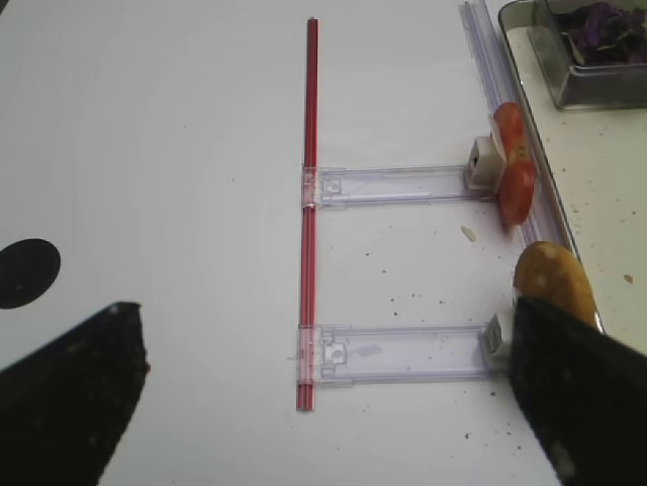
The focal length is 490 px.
Between point (x=436, y=266) and point (x=295, y=84), the one more in the foreground is point (x=436, y=266).
Point (x=235, y=407) and point (x=295, y=84) are 30 centimetres apart.
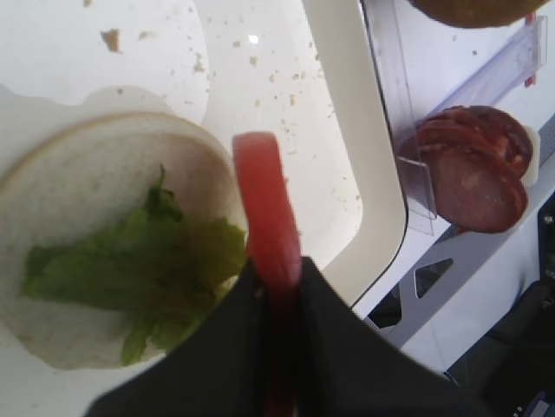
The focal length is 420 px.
Between point (x=538, y=207) and point (x=87, y=192), the one more in the foreground is point (x=87, y=192).
Point (x=324, y=318) and point (x=328, y=147) are 14 centimetres apart.
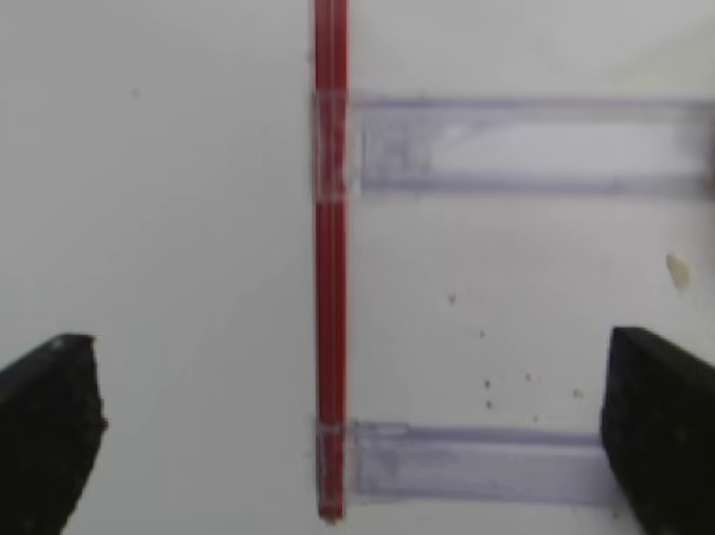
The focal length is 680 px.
Between point (x=630, y=234) and point (x=135, y=480), the one more in the foreground is point (x=630, y=234).
Point (x=445, y=61) and point (x=135, y=480) are 22 centimetres apart.
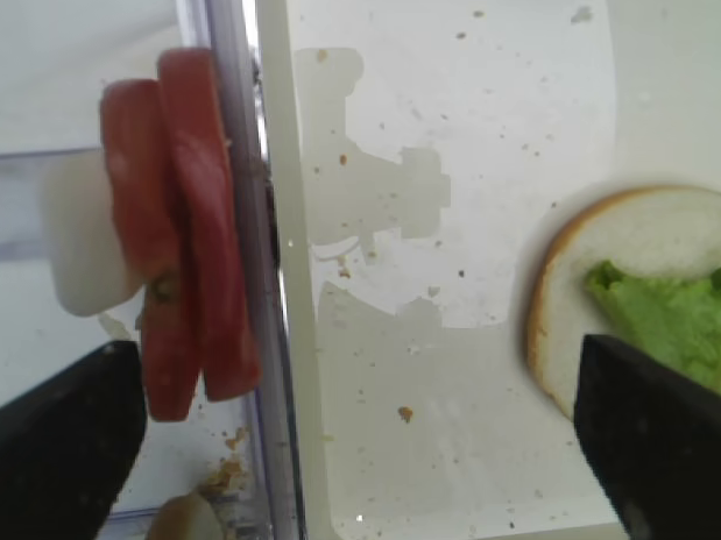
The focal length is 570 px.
Between point (x=606, y=22) and point (x=157, y=208), the one more in the foreground is point (x=157, y=208).
Point (x=606, y=22) and point (x=383, y=36) are 7 centimetres apart.
